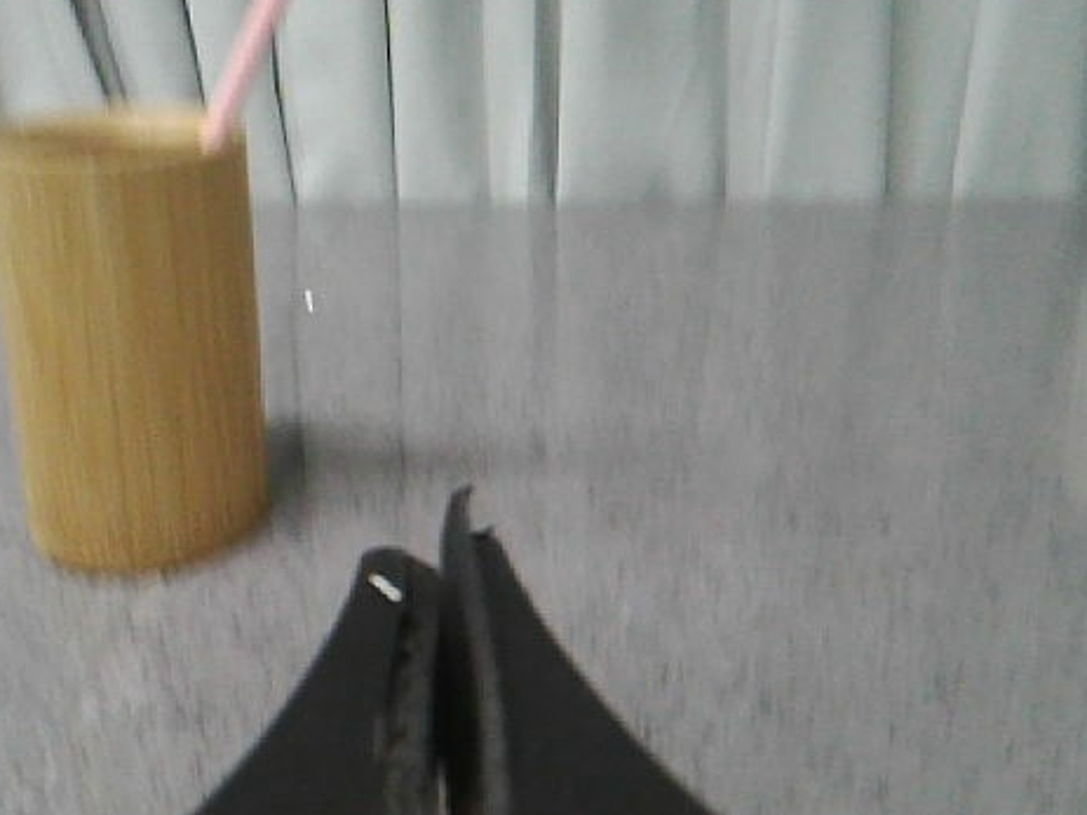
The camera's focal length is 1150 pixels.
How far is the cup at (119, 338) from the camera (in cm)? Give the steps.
True size ≈ 7.7 cm
Edge pixels: (5, 349), (257, 326)
Apparent size = sqrt((257 - 5)^2 + (349 - 326)^2) = 253 px
Distance from the camera = focal length * true size / apparent size = 1150 * 7.7 / 253 = 35.0 cm
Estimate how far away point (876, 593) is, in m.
0.345
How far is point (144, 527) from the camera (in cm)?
36.0
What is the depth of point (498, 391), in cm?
49.2
